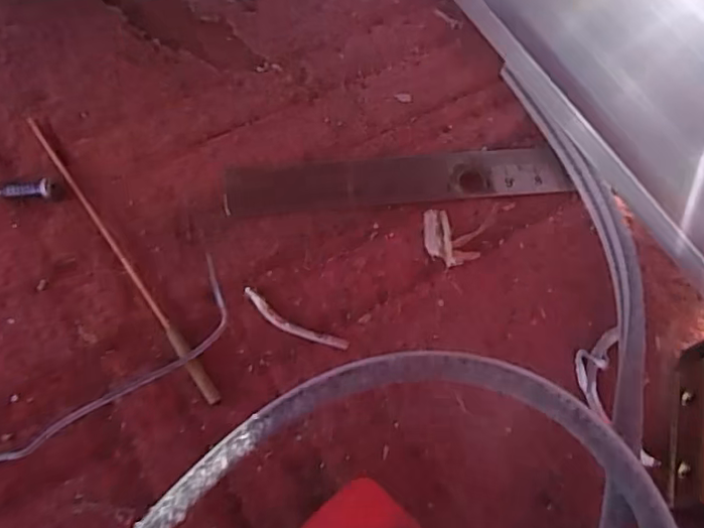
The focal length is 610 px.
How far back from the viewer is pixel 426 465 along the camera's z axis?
0.16 m

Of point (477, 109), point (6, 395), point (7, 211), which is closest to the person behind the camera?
point (6, 395)

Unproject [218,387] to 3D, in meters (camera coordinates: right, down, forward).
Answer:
(-0.036, 0.033, 0.162)

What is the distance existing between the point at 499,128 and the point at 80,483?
16.5 cm

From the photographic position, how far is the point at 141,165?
0.622 feet

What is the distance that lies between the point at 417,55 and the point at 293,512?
156mm

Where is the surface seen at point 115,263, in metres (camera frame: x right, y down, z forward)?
(-0.069, 0.000, 0.176)

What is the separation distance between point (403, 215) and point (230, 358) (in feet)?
0.22

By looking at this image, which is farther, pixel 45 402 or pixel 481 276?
pixel 481 276

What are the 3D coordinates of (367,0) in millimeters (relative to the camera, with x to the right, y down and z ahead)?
(6, -98, 226)

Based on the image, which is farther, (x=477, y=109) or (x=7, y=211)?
(x=477, y=109)

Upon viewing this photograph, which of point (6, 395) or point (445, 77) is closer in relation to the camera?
point (6, 395)

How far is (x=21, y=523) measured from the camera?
14.5 centimetres

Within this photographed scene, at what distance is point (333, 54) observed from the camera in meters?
0.21

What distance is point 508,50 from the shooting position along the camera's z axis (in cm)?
20.8

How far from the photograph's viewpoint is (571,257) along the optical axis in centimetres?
18.7

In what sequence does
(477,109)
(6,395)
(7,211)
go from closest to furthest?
(6,395), (7,211), (477,109)

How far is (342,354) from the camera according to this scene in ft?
0.55

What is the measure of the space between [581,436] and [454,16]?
0.523ft

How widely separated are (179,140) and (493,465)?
0.14m

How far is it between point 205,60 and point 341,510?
15.1 cm

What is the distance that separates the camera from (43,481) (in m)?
0.15

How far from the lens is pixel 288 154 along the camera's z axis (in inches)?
7.72
